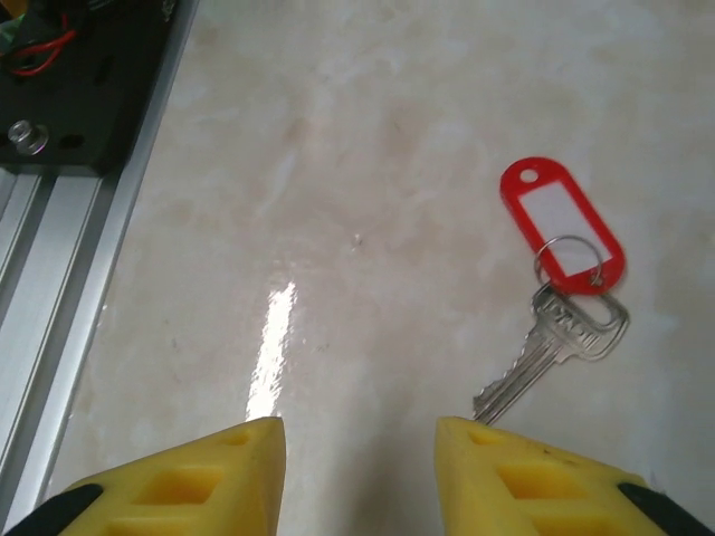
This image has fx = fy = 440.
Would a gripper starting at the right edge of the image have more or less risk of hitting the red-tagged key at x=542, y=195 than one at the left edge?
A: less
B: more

B

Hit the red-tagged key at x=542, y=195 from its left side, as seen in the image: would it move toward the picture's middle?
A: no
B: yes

A

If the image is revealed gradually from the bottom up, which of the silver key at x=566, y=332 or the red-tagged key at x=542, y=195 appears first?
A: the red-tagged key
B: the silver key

B

